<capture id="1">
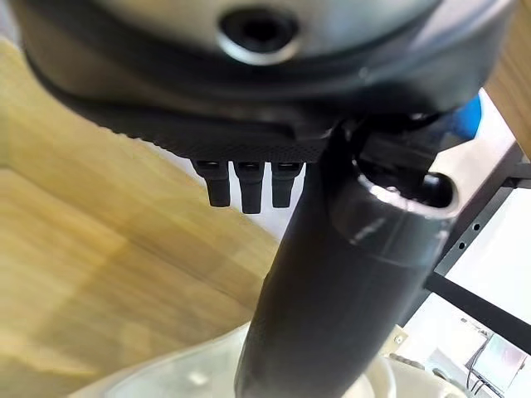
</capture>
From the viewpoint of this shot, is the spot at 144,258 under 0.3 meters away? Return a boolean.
True

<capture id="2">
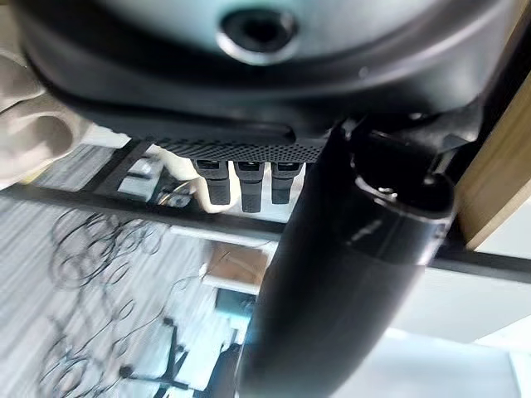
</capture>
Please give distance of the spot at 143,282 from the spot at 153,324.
0.270 meters

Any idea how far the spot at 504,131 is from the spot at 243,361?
0.368 meters

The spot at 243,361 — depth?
0.075 meters

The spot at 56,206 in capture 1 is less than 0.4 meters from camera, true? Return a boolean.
True

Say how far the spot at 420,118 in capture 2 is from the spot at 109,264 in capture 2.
1.129 meters

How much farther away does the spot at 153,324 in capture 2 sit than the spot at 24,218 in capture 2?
0.605 meters

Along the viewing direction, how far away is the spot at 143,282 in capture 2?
1.146 meters

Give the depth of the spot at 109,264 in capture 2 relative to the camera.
0.940 meters

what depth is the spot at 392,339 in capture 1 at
0.304 meters

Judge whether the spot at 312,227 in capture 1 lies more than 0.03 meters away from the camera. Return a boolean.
True

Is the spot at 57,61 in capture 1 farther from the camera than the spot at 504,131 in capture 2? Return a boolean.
False

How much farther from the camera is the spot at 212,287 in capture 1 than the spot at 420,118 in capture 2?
0.173 meters

